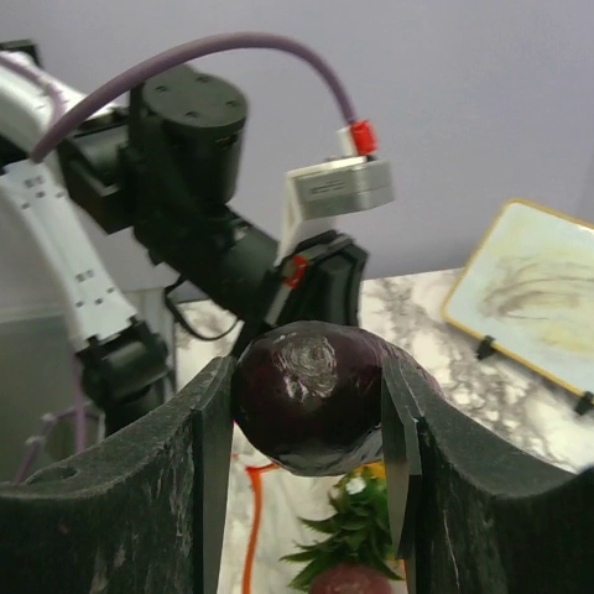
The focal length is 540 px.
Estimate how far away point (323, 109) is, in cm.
77.7
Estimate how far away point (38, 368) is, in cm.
72.4
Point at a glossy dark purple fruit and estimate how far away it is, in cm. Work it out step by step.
Position in the image: (305, 380)
Endpoints: (283, 465), (347, 327)
Span in the image = sqrt((347 - 283)^2 + (465 - 327)^2) = 152 px
Real span: about 3.9 cm
Depth = focal length * real span / span in the image = 540 * 3.9 / 152 = 13.9 cm
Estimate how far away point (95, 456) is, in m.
0.082
